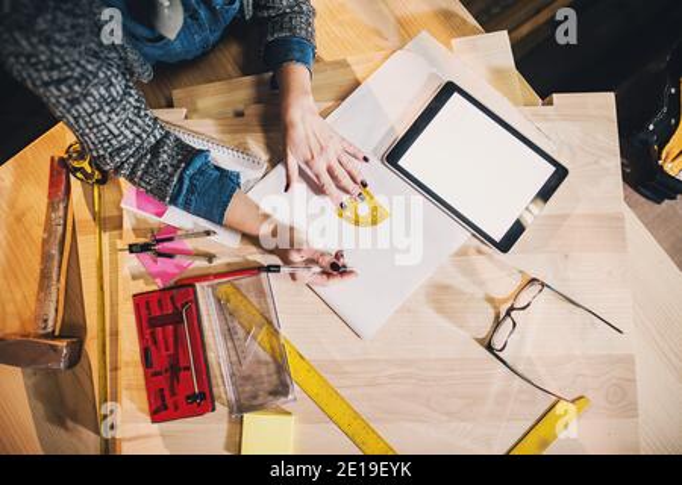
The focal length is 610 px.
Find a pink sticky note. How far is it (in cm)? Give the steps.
Pixel: (165, 264)
Edge pixels: (156, 284), (176, 229)
Apparent size = √((176 − 156)² + (284 − 229)²) = 59 px
True size ≈ 8.3 cm
Distance = focal length × true size / apparent size = 610 × 8.3 / 59 = 85.8 cm
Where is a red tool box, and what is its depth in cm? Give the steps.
Pixel: (173, 353)
Edge pixels: (164, 290), (182, 417)
Apparent size = √((182 − 164)² + (417 − 290)²) = 128 px
True size ≈ 17.9 cm
Distance = focal length × true size / apparent size = 610 × 17.9 / 128 = 85.3 cm
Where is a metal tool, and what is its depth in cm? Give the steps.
Pixel: (193, 370)
Edge pixels: (185, 305), (197, 403)
Apparent size = √((197 − 185)² + (403 − 305)²) = 99 px
True size ≈ 13.6 cm
Distance = focal length × true size / apparent size = 610 × 13.6 / 99 = 83.8 cm
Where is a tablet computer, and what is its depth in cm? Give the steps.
Pixel: (476, 167)
Edge pixels: (414, 122), (538, 212)
Apparent size = √((538 − 414)² + (212 − 122)²) = 153 px
True size ≈ 22.4 cm
Distance = focal length × true size / apparent size = 610 × 22.4 / 153 = 89.3 cm
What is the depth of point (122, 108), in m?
0.765
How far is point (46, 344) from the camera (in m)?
0.874
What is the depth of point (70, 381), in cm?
92.4
